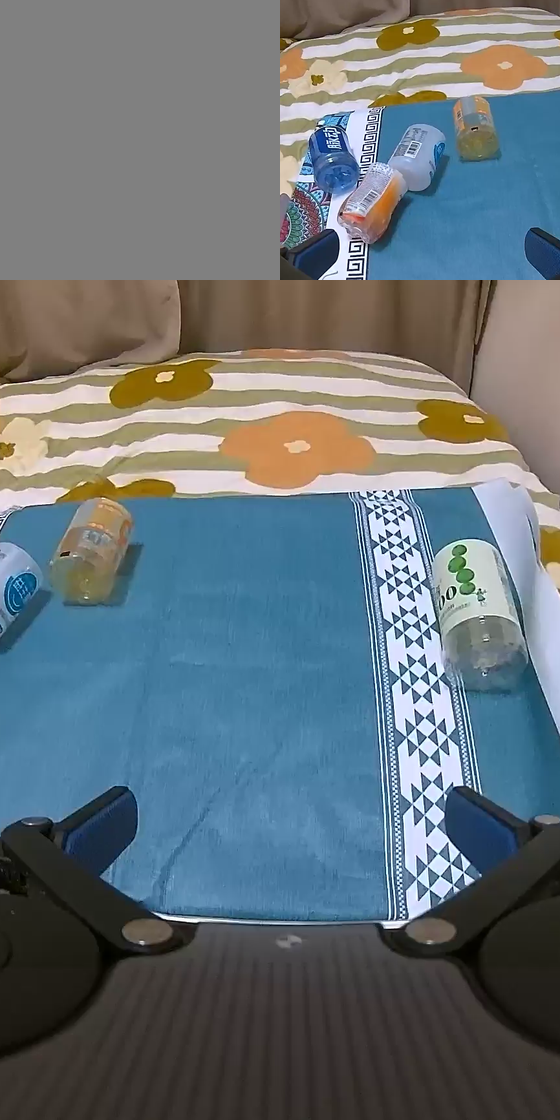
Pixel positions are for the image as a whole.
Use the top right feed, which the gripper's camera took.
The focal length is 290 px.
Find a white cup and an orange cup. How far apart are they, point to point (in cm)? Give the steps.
White cup: pixel (420, 154), depth ≈ 36.1 cm
Orange cup: pixel (372, 208), depth ≈ 31.8 cm
Difference in the image plane ≈ 8.2 cm
Depth difference = 36.1 - 31.8 = 4.3 cm
Straight-line distance = sqrt(difference in the image plane^2 + depth difference^2) = sqrt(8.2^2 + 4.3^2) = 9.3 cm
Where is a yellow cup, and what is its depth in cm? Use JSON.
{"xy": [475, 130], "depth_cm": 37.8}
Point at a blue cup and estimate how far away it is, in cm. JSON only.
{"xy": [333, 154], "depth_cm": 37.4}
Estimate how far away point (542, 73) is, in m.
0.86
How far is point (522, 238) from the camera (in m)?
0.33
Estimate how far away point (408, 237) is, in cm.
34.8
